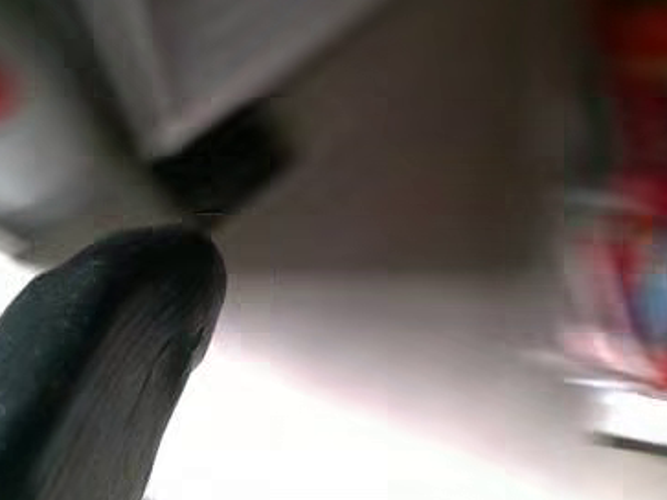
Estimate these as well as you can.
Any idea how far the surface at <414, 13> is from the surface at <147, 335>, in millimeters? A rough figure will do. Answer in JSON. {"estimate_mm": 775}
Any idea how far the surface at <445, 52> is from the surface at <436, 6>, in millimeters? A rough figure will do. Answer in JSON. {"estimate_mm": 54}
Any idea how far the surface at <162, 291> is from the surface at <142, 449>, in millimeters? A rough figure will do. Answer in JSON. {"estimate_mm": 16}
Estimate how far from the lens the surface at <162, 291> is. (Unit: millimeters) A rough figure will do. Answer in JSON. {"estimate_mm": 84}
By how much does the camera's distance to the surface at <436, 6> exceed its distance to the surface at <142, 449>, in millimeters? A rough figure will do. Answer in JSON. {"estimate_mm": 721}
